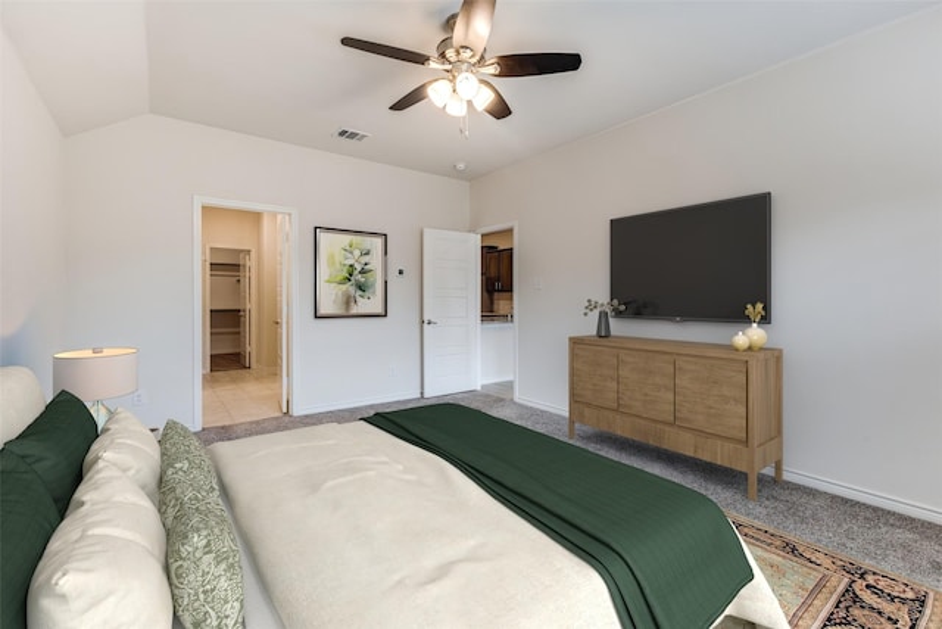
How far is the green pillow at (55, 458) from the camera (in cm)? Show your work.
Endpoints: (65, 391), (4, 462)
True size ≈ 26.3 cm
Size in pixels = sqrt((65 - 4)^2 + (462 - 391)^2) = 94 px
Focal length ≈ 440 px
Depth = focal length * true size / size in pixels = 440 * 26.3 / 94 = 123.1 cm
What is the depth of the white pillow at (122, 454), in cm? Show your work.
Endpoints: (85, 457), (159, 481)
True size ≈ 23.7 cm
Size in pixels = sqrt((159 - 85)^2 + (481 - 457)^2) = 78 px
Depth = focal length * true size / size in pixels = 440 * 23.7 / 78 = 133.7 cm
